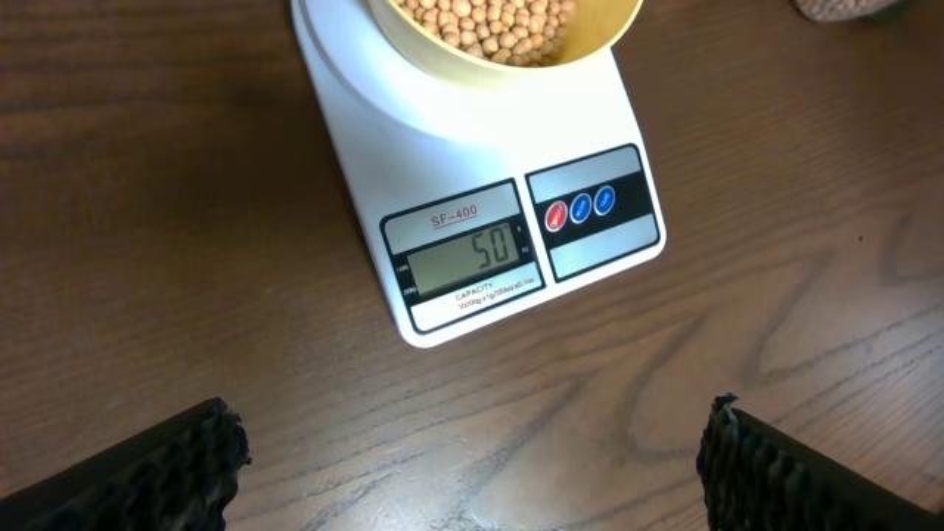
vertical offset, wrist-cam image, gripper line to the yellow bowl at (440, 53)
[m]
up 0.065
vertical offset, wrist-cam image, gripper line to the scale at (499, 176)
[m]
up 0.011
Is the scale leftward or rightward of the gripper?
right
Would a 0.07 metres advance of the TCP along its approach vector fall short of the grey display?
yes
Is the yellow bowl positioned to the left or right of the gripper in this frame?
left
